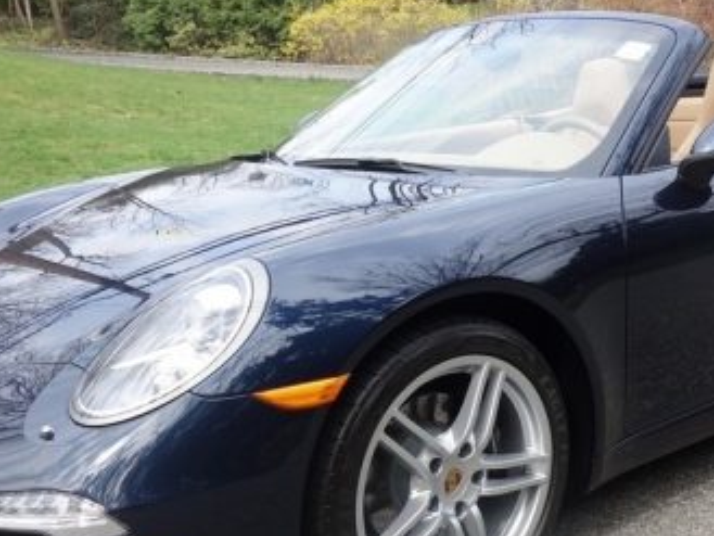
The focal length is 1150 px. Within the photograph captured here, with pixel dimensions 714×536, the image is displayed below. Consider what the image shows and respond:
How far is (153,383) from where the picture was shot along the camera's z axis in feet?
7.36

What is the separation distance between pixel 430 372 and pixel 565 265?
1.50 ft

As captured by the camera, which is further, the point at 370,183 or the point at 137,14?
the point at 137,14

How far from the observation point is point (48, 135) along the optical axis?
1129 centimetres

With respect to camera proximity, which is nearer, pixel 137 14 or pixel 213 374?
pixel 213 374

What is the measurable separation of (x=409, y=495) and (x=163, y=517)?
62 centimetres

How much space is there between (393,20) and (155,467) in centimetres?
2149

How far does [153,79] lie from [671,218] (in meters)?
16.1

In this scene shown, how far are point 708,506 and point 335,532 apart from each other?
1301mm

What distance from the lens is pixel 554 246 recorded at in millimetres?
2699

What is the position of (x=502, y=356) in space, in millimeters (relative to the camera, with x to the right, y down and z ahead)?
(331, 203, 2595)

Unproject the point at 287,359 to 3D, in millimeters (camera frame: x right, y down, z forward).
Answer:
(-136, 179, 2258)

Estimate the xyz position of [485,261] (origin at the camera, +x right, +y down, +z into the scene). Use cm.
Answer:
(29, -1, 256)

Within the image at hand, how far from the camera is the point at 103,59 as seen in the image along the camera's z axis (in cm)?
2611

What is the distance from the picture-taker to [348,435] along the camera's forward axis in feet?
7.61

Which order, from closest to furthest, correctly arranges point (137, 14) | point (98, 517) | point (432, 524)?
point (98, 517), point (432, 524), point (137, 14)

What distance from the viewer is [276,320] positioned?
2312mm

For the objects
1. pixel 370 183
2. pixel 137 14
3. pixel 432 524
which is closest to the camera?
pixel 432 524

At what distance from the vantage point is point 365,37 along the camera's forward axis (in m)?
23.1

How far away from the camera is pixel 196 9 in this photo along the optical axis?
93.9 ft

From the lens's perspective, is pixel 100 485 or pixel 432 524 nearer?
pixel 100 485

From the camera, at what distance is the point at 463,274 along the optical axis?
99.1 inches

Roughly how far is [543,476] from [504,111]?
3.89 ft
